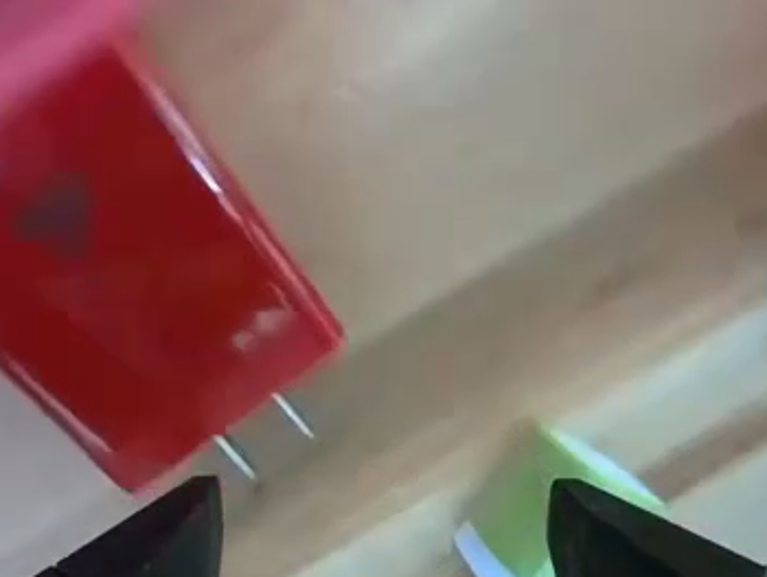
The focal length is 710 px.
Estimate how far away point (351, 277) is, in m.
0.138
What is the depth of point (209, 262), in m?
0.105
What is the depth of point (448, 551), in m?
0.176
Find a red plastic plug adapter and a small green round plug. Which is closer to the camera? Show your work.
Red plastic plug adapter: at (106, 290), depth ≈ 10.2 cm
Small green round plug: at (513, 523), depth ≈ 15.3 cm
Depths: 10.2 < 15.3
Answer: red plastic plug adapter
